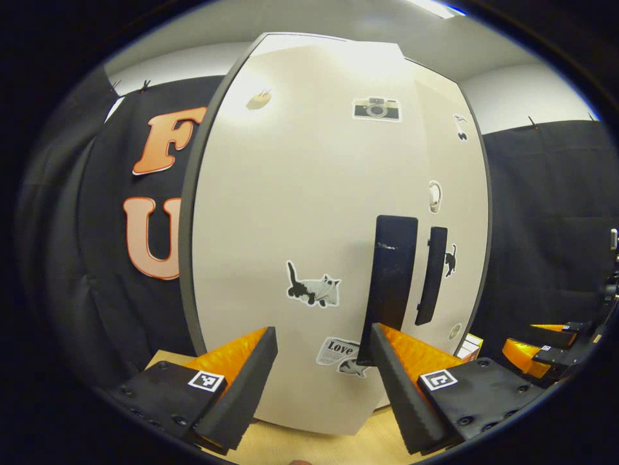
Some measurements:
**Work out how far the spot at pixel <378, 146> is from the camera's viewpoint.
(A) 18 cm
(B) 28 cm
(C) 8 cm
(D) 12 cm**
A

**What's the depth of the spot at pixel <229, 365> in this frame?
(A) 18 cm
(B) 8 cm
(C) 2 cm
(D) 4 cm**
B

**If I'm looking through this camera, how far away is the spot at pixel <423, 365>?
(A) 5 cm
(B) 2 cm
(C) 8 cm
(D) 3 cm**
C

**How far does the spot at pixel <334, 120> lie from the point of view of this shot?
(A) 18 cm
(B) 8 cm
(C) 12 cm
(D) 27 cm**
A

